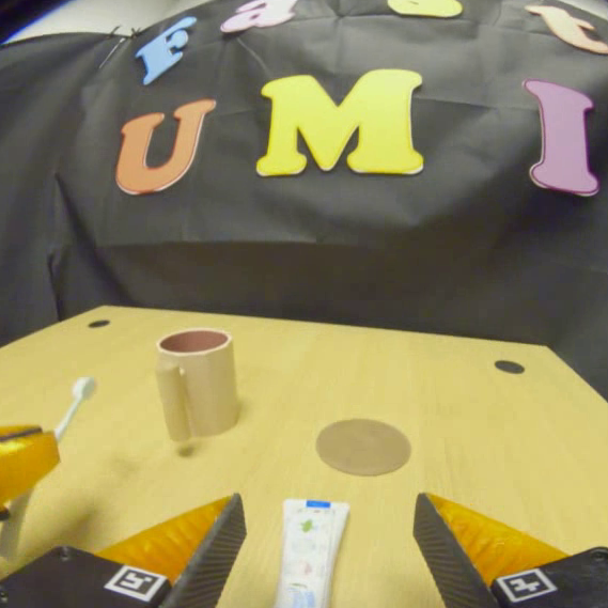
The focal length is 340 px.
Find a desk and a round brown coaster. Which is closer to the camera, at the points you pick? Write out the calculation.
Desk: at (557, 470), depth: about 26.8 cm
Round brown coaster: at (364, 446), depth: about 32.1 cm
Compare the depths: 26.8 < 32.1
Closer: desk
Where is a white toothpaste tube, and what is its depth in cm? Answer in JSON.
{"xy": [305, 582], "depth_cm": 16.2}
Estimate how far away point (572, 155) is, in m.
0.42
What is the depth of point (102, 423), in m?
0.32
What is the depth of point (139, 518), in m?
0.20
